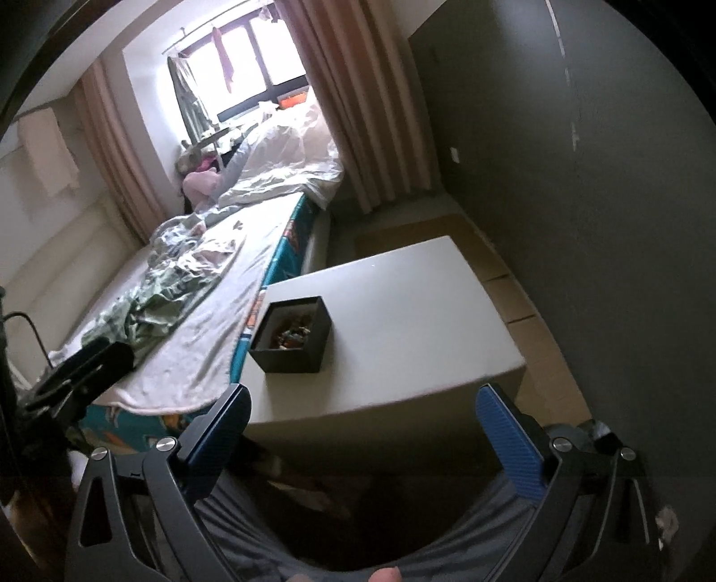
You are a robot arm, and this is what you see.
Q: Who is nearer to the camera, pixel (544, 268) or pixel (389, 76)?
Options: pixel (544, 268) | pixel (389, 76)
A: pixel (544, 268)
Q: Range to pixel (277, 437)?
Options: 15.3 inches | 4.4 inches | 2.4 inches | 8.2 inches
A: 15.3 inches
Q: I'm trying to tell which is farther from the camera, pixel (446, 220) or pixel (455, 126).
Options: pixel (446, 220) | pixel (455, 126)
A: pixel (446, 220)
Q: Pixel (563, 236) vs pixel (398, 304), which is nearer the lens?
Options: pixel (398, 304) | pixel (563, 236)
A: pixel (398, 304)
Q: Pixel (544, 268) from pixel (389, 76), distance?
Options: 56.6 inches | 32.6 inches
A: 56.6 inches
